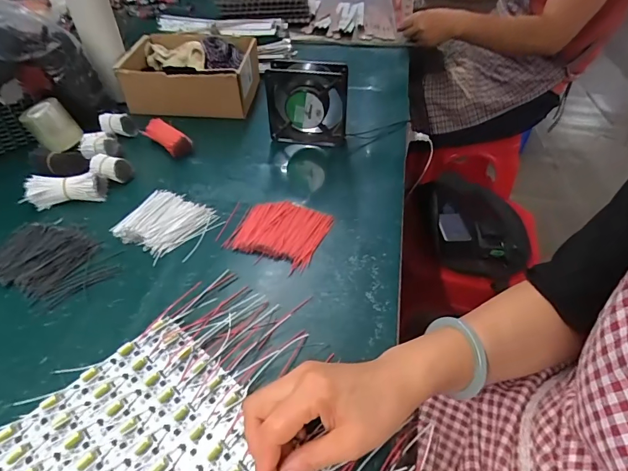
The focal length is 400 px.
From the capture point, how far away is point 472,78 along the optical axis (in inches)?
41.14

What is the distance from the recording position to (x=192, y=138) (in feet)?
2.087

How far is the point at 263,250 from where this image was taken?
47.2cm

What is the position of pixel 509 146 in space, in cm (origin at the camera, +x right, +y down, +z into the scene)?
(56.3, -25.7, 116.2)

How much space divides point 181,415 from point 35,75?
1.801 feet

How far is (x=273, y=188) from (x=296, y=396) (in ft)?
1.233

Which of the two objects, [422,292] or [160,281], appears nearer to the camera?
[160,281]

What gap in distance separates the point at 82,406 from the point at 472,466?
1.118ft

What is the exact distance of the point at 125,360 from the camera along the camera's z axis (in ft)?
1.224

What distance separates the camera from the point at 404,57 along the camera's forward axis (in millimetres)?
895

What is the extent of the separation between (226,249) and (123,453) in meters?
0.230

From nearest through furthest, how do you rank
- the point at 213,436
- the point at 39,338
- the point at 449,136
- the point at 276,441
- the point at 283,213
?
the point at 276,441, the point at 213,436, the point at 39,338, the point at 283,213, the point at 449,136

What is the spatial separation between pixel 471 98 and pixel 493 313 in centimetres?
83.3

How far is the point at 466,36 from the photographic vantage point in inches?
36.21

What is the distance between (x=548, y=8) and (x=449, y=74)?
260 mm

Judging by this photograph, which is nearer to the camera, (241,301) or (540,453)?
(540,453)

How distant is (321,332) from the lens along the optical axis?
1.306 ft

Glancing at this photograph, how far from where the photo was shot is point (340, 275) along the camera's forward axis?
44.7 cm

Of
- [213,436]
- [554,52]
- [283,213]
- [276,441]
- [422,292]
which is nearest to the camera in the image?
[276,441]

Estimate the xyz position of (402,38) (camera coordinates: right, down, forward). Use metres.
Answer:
(0.205, -0.457, 0.928)

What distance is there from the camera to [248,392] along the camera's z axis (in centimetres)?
35.3

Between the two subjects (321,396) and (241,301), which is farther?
(241,301)

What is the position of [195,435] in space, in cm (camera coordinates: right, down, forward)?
(-9.5, 15.9, 32.1)
